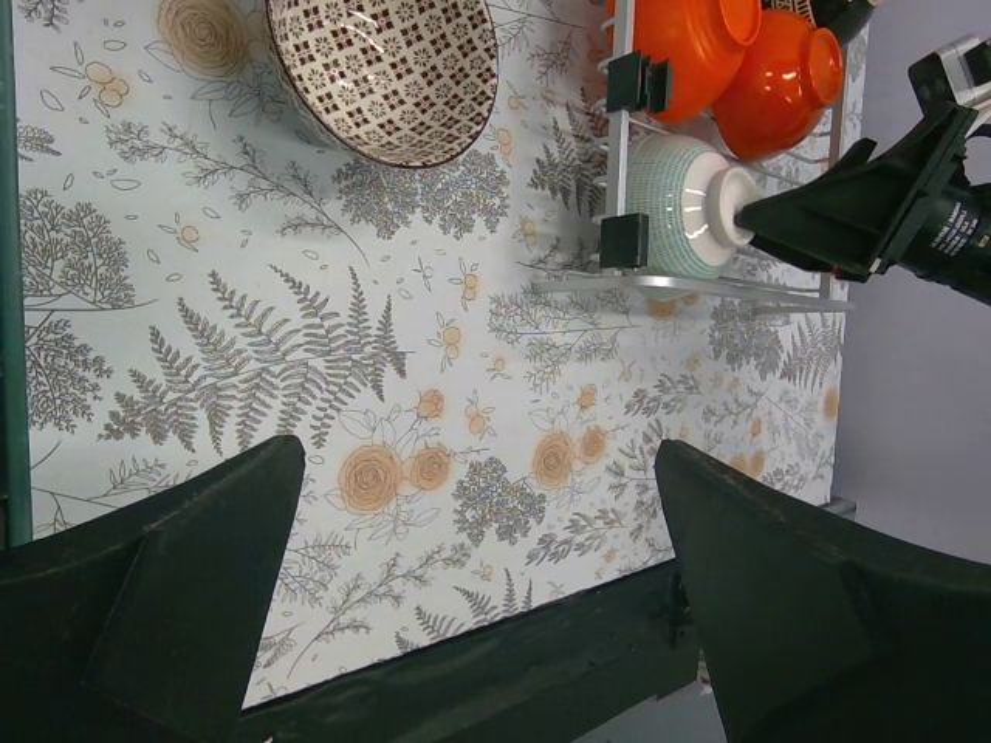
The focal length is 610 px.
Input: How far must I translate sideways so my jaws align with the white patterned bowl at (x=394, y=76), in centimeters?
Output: 4.8 to the left
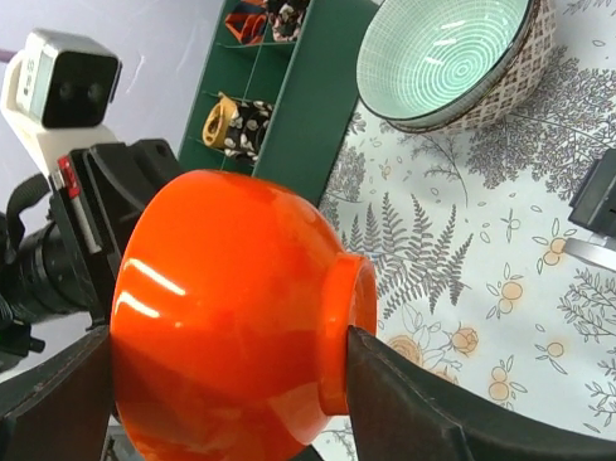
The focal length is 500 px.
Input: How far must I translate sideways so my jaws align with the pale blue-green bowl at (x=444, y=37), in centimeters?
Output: 13.5 to the right
